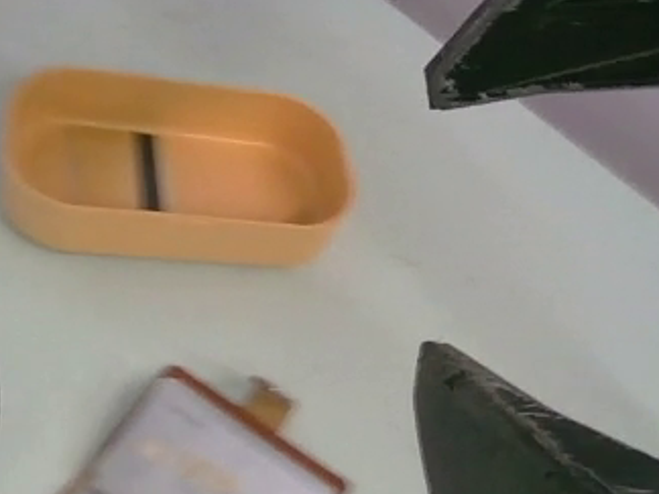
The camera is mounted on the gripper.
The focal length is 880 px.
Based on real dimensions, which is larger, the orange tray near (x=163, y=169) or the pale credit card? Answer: orange tray
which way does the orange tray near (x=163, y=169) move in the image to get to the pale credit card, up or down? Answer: down
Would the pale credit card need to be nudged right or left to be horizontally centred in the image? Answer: right
